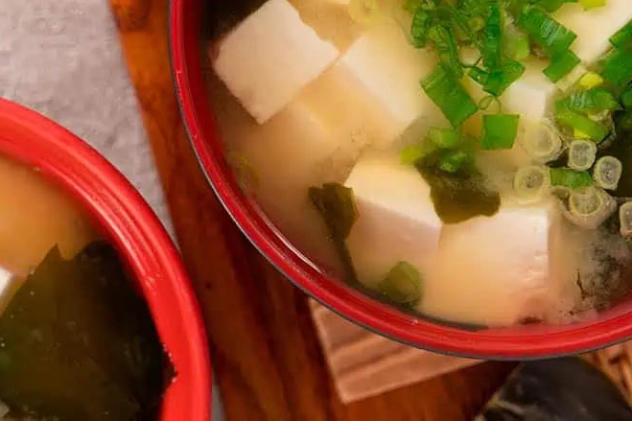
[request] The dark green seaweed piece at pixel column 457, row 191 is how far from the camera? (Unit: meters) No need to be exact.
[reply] 0.28m.
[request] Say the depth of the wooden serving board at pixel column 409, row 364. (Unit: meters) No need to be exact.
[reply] 0.32m.
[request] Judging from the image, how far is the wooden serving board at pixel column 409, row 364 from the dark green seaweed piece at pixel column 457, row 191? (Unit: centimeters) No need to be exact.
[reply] 5cm.
